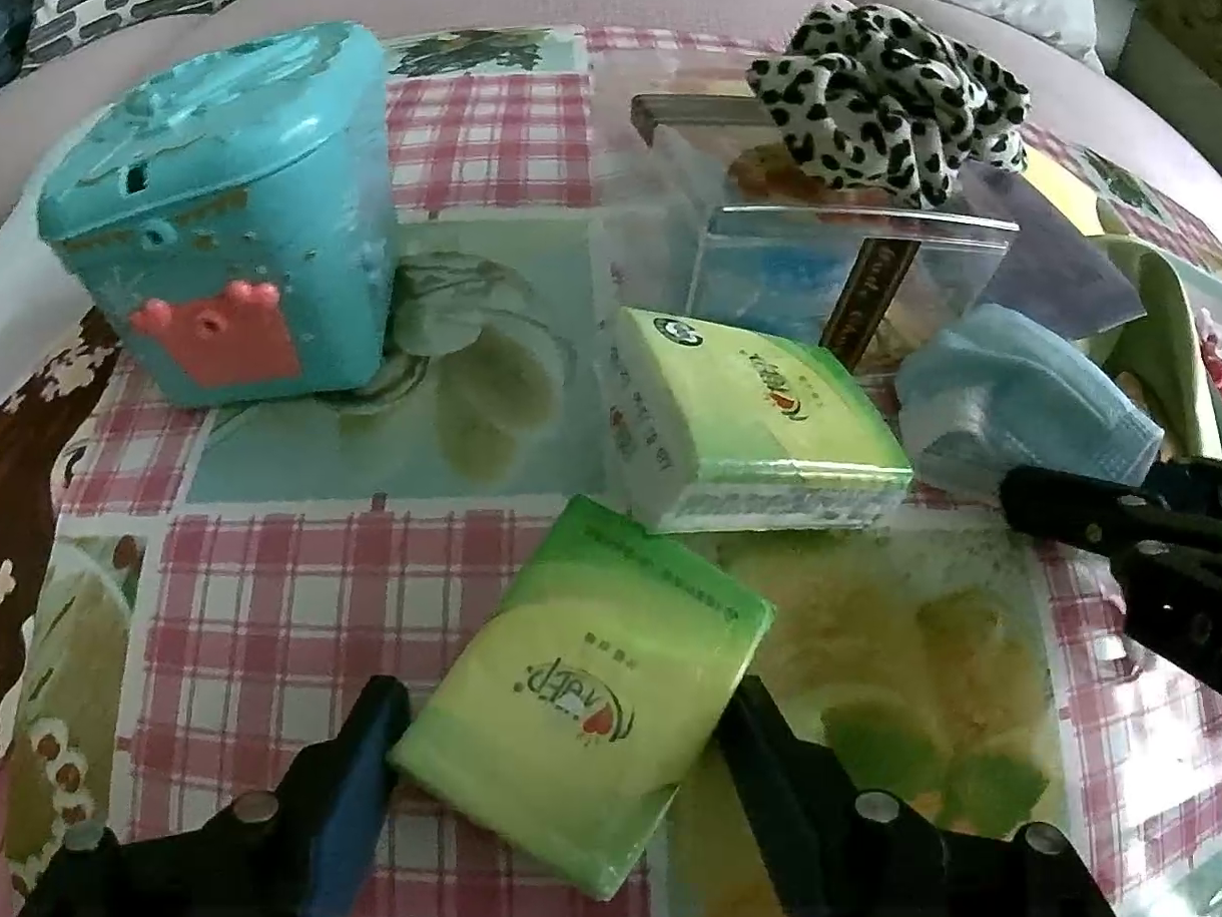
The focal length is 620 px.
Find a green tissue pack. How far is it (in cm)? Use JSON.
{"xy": [570, 720], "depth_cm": 10.1}
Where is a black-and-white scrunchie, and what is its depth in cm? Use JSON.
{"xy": [870, 96], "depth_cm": 8.7}
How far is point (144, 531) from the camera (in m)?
0.142
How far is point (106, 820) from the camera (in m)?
0.109
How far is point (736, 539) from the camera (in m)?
0.142
